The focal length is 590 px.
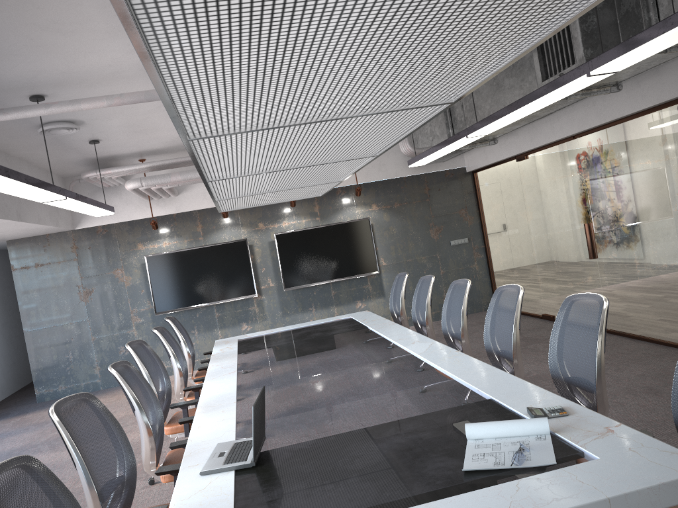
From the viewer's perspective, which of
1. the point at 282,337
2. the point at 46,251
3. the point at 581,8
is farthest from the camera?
the point at 46,251

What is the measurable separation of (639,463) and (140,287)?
329 inches

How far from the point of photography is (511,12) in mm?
1795

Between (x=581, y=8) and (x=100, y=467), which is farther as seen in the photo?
(x=100, y=467)

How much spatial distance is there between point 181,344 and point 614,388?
433 centimetres

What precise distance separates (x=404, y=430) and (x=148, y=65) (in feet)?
6.64

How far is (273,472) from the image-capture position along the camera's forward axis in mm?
2605

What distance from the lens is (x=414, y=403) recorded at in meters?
3.25

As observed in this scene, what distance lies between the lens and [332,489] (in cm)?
232

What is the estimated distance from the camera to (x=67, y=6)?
3.49m

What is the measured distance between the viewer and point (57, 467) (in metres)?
5.65

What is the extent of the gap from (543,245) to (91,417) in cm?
683

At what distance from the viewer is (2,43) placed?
12.6 ft

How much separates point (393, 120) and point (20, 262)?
7762 mm

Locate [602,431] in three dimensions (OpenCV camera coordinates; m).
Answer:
(1.09, 0.73, 2.42)

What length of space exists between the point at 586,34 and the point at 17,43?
13.3 ft

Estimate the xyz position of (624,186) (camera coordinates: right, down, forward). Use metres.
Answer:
(3.11, -0.74, 6.39)

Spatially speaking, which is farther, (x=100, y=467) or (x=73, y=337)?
(x=73, y=337)

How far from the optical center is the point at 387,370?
13.5 ft

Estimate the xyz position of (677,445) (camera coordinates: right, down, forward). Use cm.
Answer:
(221, 125, 384)

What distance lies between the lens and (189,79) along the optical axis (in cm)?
190

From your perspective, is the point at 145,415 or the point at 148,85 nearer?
the point at 145,415

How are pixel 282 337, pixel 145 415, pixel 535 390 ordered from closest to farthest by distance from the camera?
pixel 535 390
pixel 145 415
pixel 282 337
